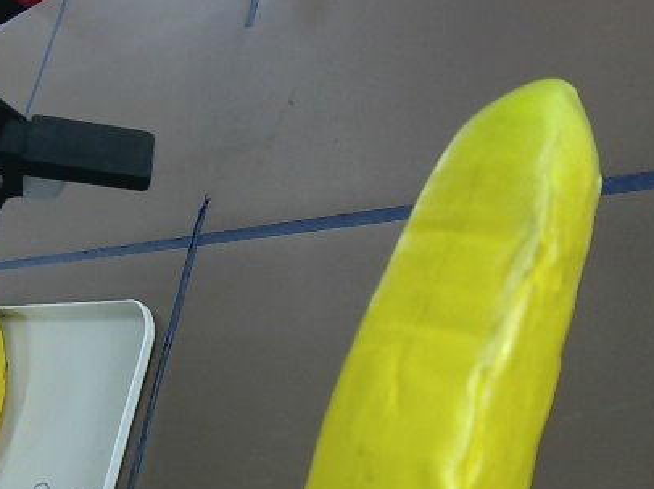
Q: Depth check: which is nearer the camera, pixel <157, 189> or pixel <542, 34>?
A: Pixel <542, 34>.
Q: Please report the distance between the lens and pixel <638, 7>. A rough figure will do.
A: ~17 in.
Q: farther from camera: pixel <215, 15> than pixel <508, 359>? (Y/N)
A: Y.
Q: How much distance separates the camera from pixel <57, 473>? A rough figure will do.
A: ~24 in.
